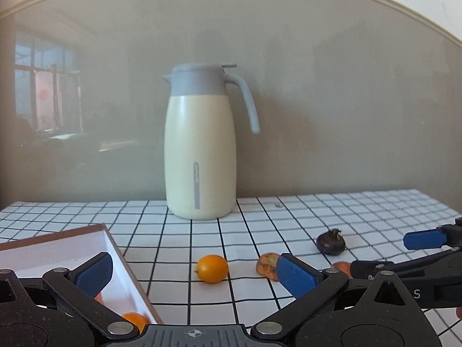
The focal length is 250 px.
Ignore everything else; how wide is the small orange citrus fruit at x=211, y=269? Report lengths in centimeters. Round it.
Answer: Something like 4 centimeters.
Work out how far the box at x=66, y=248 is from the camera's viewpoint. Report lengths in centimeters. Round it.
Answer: 32 centimeters from the camera.
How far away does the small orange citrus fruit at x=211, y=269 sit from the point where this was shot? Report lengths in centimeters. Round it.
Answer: 28 centimeters.
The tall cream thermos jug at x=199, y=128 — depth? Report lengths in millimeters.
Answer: Its depth is about 404 millimeters.
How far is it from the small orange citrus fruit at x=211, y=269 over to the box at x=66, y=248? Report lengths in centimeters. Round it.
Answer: Around 20 centimeters.
